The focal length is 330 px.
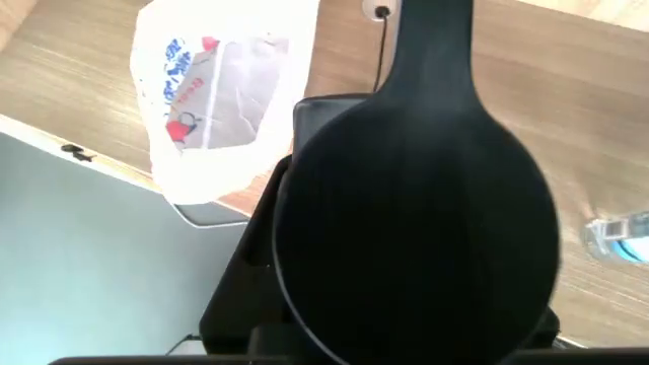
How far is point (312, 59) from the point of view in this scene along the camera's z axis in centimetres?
50.3

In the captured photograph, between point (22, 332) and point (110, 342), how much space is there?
299 mm

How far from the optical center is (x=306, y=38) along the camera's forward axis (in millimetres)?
494

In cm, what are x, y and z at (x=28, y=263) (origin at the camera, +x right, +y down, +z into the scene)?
(-98.7, 27.8, 109.5)

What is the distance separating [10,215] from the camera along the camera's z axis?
112.9 cm

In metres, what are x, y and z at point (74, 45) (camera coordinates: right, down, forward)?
(-0.417, -0.227, 0.548)

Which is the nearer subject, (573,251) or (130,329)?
(573,251)

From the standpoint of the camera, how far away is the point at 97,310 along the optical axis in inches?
41.28

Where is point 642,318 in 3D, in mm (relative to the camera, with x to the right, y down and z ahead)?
(398, 174, 411)

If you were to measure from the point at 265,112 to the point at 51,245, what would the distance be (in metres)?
1.073

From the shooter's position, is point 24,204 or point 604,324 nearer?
point 604,324

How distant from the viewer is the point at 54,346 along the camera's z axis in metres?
1.030

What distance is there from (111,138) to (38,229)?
0.903 m

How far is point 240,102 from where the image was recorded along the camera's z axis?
1.702 feet

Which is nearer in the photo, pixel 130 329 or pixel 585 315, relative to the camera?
pixel 585 315

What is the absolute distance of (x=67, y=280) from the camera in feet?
3.522

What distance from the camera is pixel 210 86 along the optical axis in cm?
52.8

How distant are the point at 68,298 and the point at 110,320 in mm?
163

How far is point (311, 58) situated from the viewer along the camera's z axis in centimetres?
50.1

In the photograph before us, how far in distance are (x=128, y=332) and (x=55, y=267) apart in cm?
33.7

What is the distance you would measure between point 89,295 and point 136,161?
828mm
